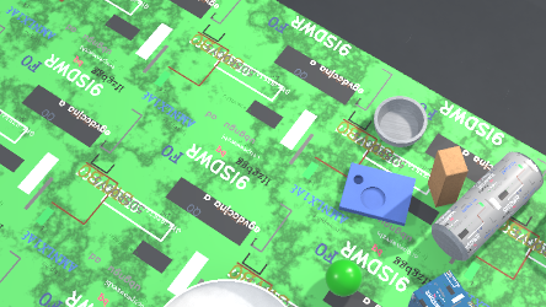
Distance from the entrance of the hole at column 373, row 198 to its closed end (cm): 0.3
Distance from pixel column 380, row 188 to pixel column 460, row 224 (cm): 10.9
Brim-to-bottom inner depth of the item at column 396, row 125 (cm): 1.9
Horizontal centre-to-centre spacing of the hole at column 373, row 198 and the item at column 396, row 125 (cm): 9.9
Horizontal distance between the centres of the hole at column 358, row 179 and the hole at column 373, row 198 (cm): 2.8
